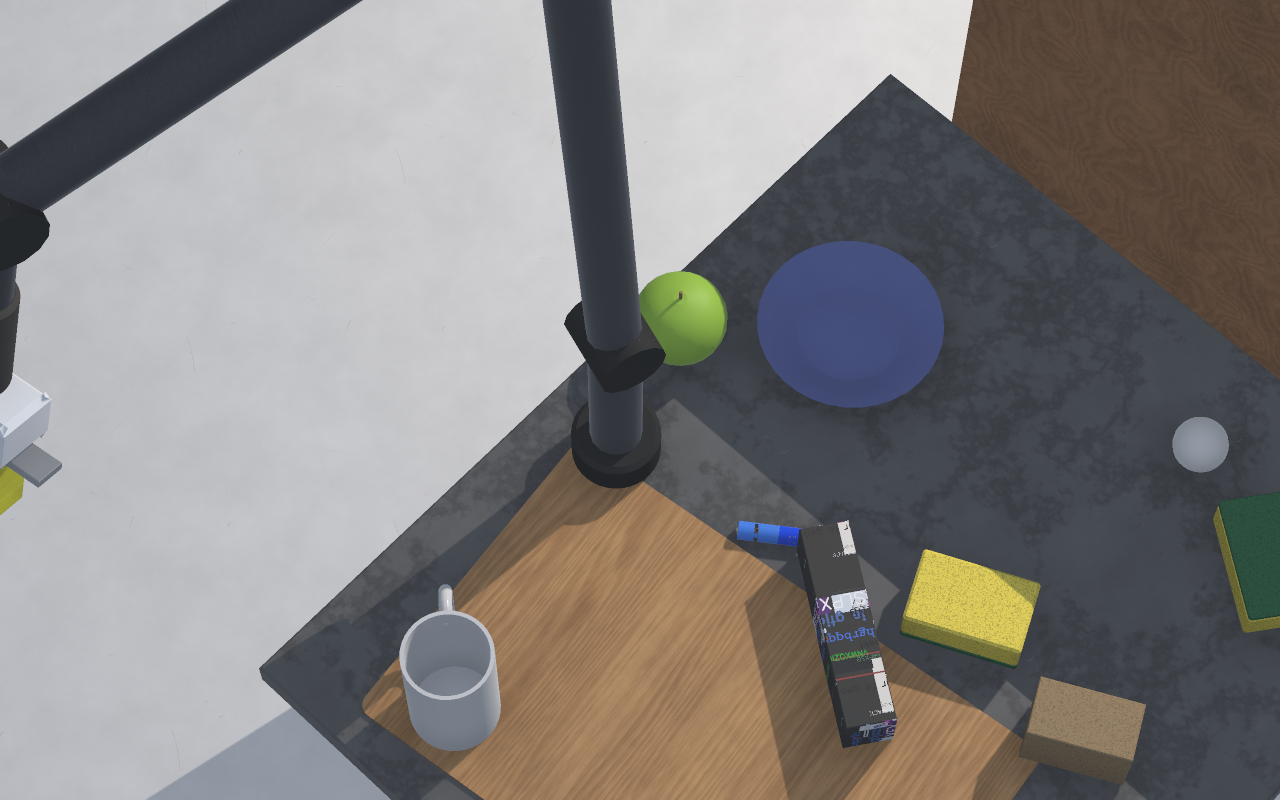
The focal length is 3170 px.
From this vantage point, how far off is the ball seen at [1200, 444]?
Roughly 241 cm from the viewpoint.
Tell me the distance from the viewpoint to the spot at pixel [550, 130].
About 330 cm from the camera.
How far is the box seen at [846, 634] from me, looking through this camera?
The box seen at [846, 634] sits about 234 cm away.
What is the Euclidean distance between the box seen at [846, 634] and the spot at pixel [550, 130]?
Best guess: 109 cm.
